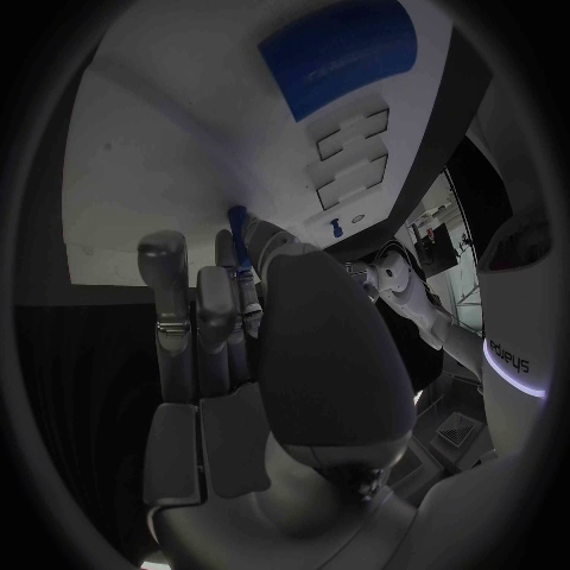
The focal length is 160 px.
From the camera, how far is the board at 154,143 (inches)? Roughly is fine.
2 in

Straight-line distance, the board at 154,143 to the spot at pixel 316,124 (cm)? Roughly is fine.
9 cm

